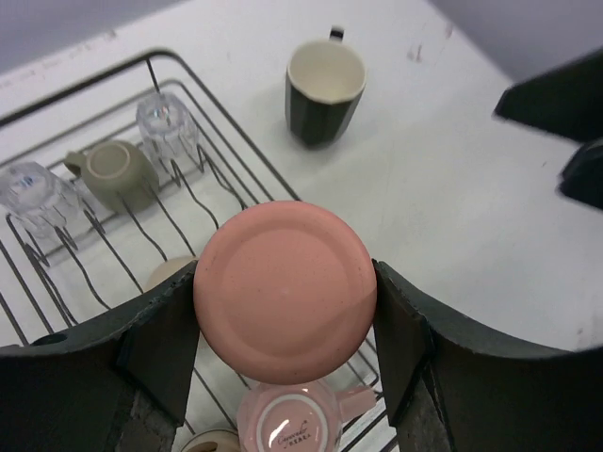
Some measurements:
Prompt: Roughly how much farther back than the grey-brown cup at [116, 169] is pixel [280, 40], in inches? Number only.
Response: 7

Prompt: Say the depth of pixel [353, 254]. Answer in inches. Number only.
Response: 5

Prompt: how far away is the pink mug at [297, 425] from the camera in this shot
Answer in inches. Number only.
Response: 9

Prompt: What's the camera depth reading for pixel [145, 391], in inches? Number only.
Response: 4

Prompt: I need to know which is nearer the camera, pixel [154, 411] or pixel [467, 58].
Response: pixel [154, 411]

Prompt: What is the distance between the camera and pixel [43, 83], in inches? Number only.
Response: 18

